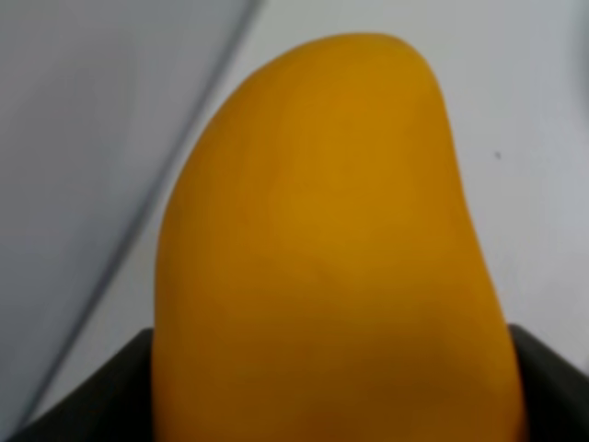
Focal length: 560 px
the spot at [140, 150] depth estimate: 0.198 metres
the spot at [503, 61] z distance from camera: 0.191 metres
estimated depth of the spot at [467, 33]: 0.194 metres
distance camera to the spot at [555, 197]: 0.185 metres
